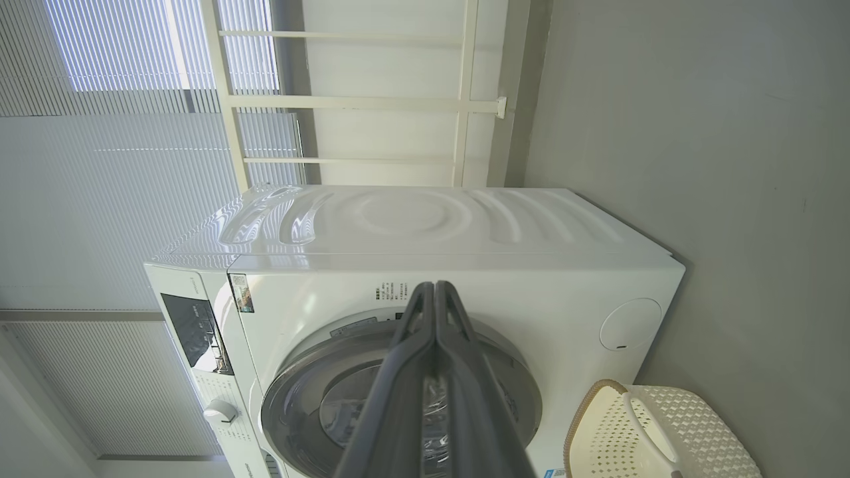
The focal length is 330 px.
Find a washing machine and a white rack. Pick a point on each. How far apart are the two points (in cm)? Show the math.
Washing machine: at (284, 283), depth ≈ 41.7 cm
White rack: at (231, 101), depth ≈ 86.5 cm
Gap across the image ≈ 53.8 cm
Depth gap = 86.5 - 41.7 = 44.8 cm
Distance = sqrt(gap across the image^2 + depth gap^2) = sqrt(53.8^2 + 44.8^2) = 70.0 cm
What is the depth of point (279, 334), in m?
0.46
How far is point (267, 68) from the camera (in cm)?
93.0
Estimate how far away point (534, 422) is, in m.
0.52
